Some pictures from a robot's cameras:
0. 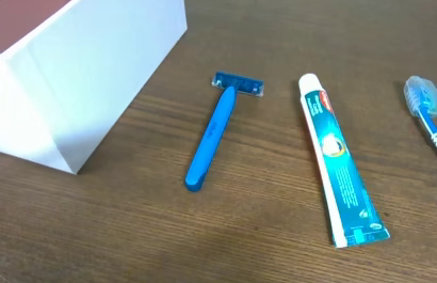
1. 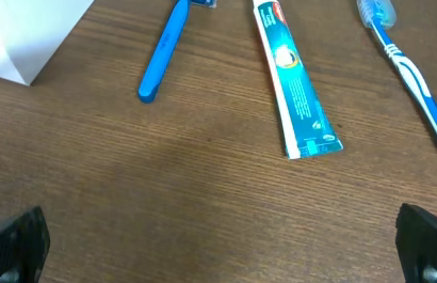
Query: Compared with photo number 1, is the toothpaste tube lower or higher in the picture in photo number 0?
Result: lower
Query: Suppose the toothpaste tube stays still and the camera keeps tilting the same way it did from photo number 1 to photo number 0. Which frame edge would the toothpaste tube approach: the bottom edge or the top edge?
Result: the bottom edge
